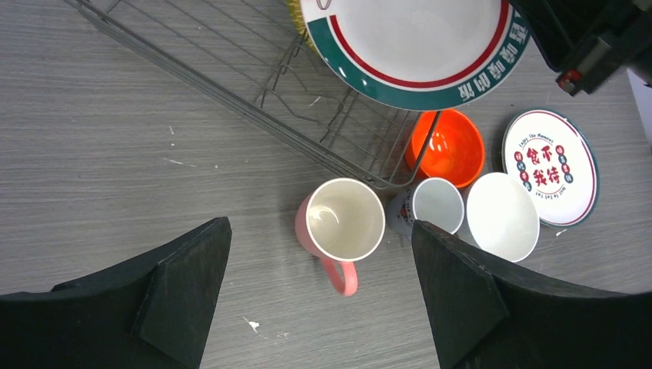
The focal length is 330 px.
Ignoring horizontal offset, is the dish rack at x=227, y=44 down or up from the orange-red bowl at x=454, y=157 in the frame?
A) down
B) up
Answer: B
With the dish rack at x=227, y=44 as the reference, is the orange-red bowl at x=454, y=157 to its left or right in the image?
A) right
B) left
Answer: A
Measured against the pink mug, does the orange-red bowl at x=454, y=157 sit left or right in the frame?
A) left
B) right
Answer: B
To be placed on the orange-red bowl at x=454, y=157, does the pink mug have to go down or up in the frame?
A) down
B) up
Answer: B
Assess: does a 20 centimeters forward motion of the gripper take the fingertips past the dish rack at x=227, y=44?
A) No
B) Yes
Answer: A
